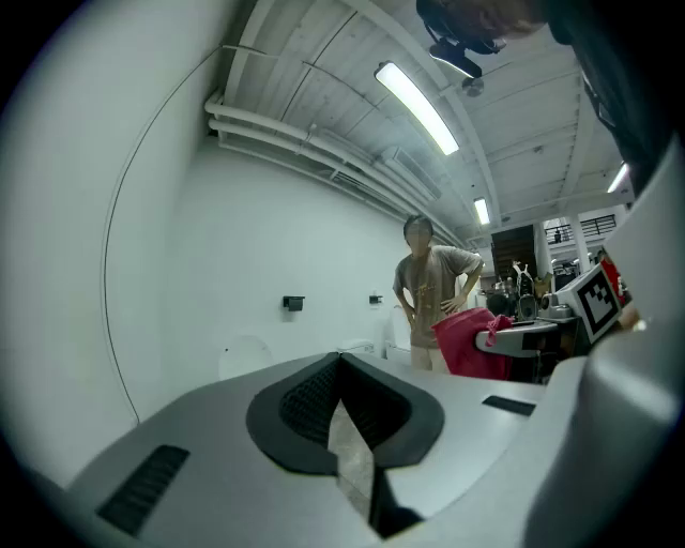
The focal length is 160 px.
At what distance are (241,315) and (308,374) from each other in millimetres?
1389

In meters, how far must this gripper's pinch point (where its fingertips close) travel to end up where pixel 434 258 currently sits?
1.139

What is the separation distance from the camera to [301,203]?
1665 mm

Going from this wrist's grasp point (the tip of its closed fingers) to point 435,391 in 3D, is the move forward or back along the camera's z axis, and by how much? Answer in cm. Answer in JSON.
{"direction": "back", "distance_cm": 5.6}

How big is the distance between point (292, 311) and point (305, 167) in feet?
5.479

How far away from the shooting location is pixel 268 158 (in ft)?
4.640

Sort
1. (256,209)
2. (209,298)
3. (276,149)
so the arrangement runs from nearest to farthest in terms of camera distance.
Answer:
(209,298) → (256,209) → (276,149)

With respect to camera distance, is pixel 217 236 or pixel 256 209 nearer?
pixel 217 236

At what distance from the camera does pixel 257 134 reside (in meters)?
1.111

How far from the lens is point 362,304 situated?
1973 mm

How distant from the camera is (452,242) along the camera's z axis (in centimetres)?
383.9

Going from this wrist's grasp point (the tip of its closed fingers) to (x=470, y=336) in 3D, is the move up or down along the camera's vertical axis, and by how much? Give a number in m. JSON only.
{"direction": "down", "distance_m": 0.024}

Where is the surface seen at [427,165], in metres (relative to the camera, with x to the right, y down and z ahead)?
(1.279, -1.612, 1.917)

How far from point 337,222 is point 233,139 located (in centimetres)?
151.9

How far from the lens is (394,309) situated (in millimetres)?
2078

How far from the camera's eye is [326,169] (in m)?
1.805

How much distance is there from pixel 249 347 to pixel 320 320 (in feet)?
2.549

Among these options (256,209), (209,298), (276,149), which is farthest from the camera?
(276,149)

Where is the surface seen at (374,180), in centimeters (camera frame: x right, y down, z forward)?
(46.0, -128.2, 195.8)

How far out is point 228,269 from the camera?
1177 millimetres

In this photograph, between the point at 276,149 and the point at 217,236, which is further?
the point at 276,149

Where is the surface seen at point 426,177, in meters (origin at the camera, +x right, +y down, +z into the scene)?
(1.258, -1.435, 1.969)

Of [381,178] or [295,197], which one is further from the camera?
[381,178]

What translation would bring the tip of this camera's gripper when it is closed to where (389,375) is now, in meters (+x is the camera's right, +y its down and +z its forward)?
(0.017, -0.002, -0.036)

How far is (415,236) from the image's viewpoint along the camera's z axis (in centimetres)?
105.5

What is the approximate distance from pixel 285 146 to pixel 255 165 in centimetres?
38.3

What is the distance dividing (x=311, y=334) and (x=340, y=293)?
54.7cm
